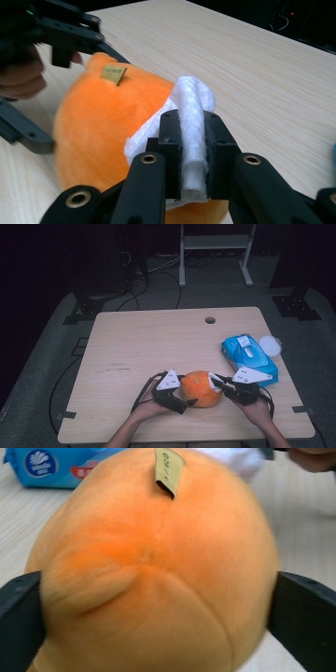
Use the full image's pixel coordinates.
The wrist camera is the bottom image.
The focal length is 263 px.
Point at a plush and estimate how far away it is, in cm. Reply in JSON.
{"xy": [152, 584], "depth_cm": 6.9}
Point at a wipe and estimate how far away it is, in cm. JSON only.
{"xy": [217, 449], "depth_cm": 11.4}
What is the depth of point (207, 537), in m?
0.073
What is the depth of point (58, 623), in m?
0.077
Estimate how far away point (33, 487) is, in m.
0.295
